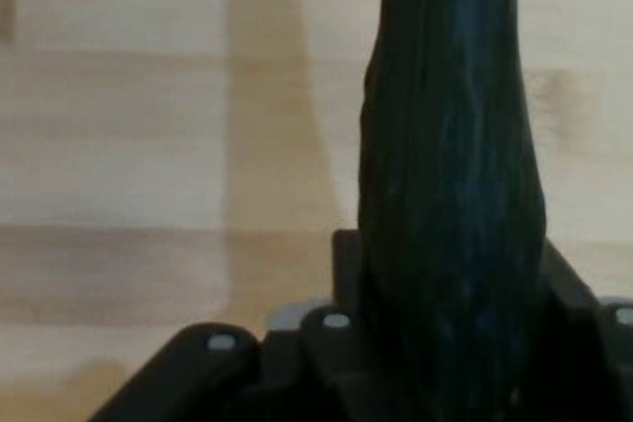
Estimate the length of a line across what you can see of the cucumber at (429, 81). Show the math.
True span ~ 2.5 cm
Edges: (364, 81), (521, 81)
Span in the image = 521 - 364 = 157 px
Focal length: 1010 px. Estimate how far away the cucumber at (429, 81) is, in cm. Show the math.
Distance = focal length * true span / span in the image = 1010 * 2.5 / 157 = 16.1 cm
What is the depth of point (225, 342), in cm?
13.5
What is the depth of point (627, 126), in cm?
27.9
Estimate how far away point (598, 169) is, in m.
0.28
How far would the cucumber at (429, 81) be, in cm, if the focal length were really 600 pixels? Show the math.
Distance = focal length * true span / span in the image = 600 * 2.5 / 157 = 9.6 cm
